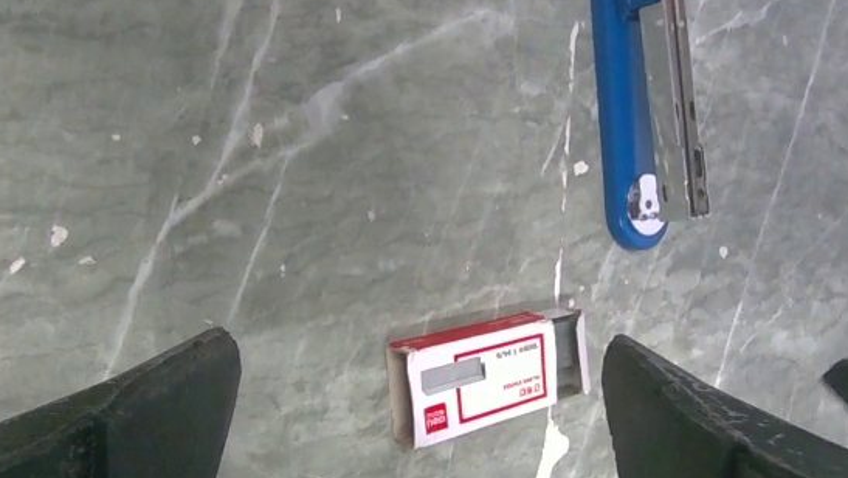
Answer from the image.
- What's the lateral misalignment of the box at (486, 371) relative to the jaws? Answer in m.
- 0.021 meters right
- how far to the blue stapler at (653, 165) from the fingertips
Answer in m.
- 0.195 meters
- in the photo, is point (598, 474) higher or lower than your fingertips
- lower
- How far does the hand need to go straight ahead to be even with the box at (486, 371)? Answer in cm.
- 5.0 centimeters
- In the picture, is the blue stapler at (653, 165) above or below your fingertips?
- above
